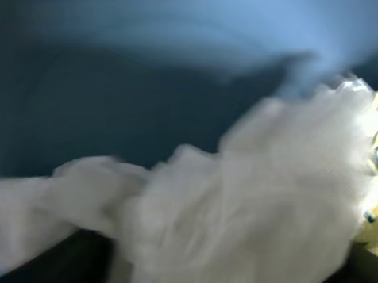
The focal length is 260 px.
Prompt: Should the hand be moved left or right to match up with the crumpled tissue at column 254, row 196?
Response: Right.

